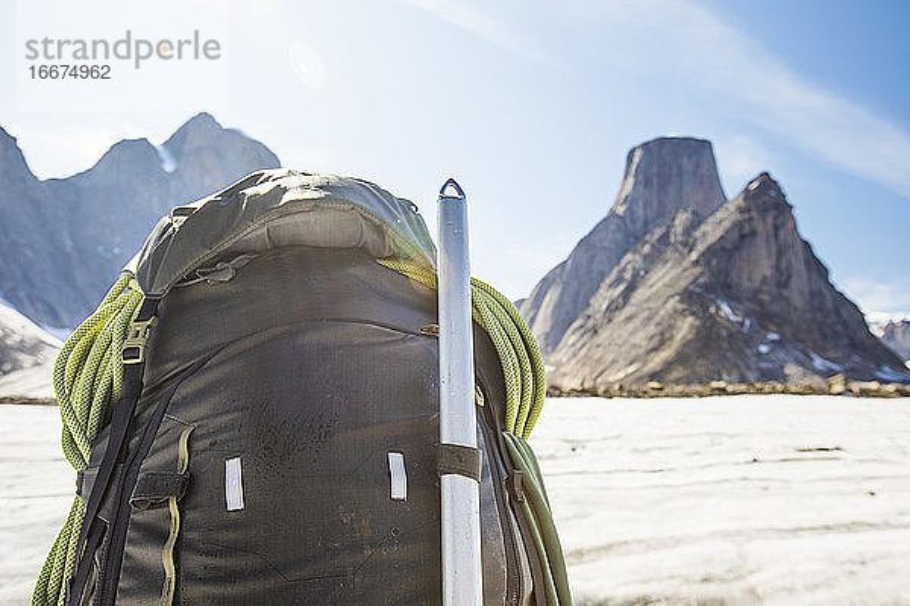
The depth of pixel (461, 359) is 746mm.
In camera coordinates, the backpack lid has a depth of 788mm.
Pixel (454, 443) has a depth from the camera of 724mm.
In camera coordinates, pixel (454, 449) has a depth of 718mm.
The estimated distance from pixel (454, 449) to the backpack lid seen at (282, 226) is 257mm.
